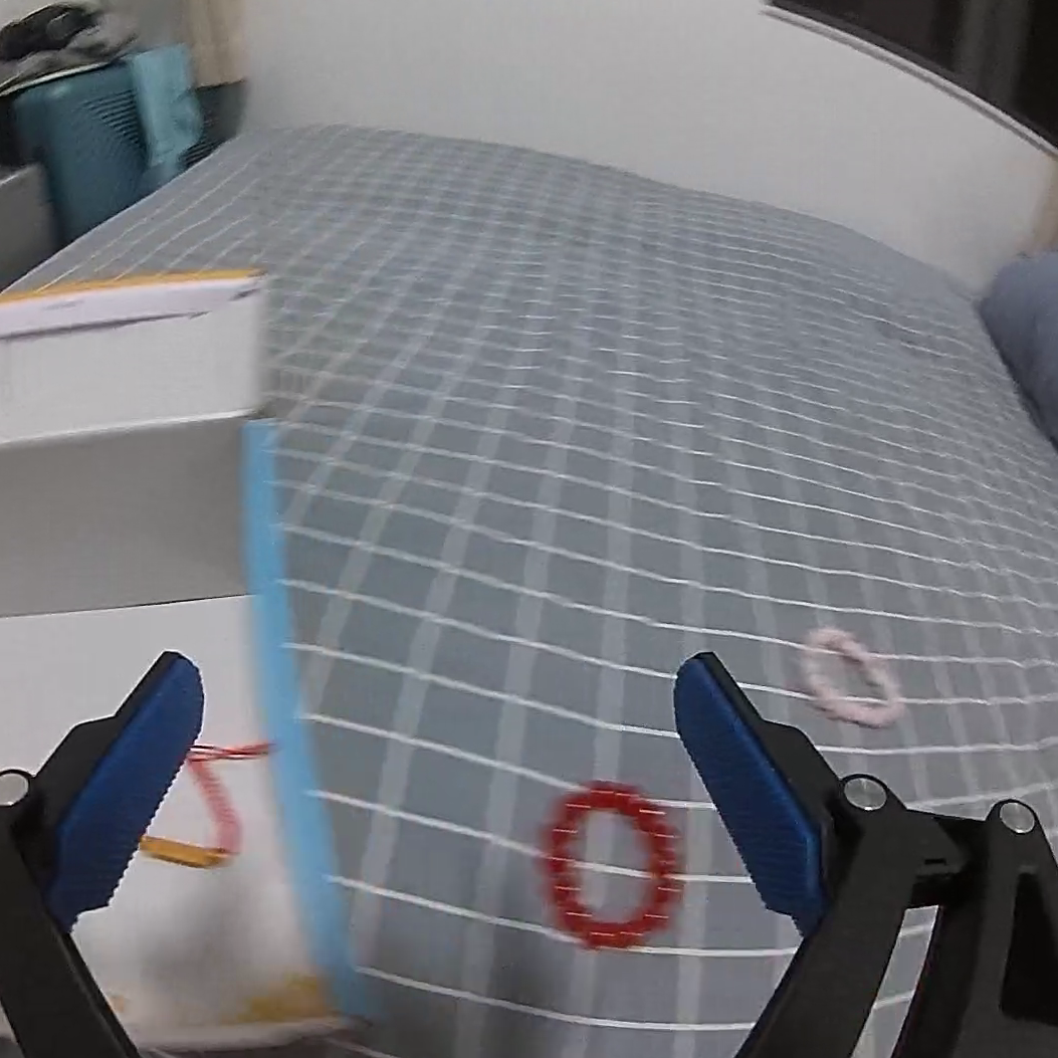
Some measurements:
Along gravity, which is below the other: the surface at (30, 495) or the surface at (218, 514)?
surface at (218, 514)
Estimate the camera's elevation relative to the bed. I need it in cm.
26.7
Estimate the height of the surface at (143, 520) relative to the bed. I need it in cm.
6.5
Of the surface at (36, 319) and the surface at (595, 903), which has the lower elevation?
surface at (595, 903)
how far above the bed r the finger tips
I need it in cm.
15.5
